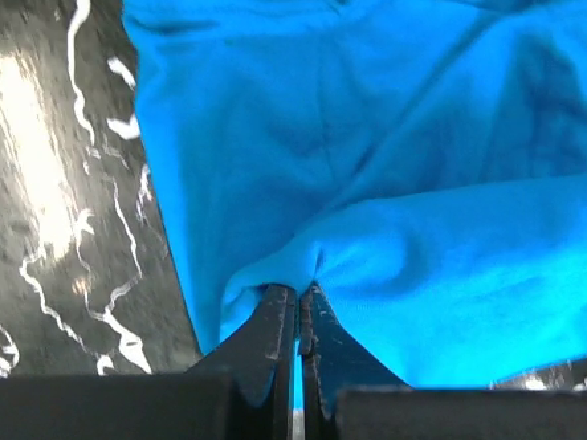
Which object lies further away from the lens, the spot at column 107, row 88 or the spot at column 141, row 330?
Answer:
the spot at column 141, row 330
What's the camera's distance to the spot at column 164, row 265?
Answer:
23.8 cm
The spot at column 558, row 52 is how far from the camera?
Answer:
22.4 cm
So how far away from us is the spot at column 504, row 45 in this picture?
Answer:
22.1 cm
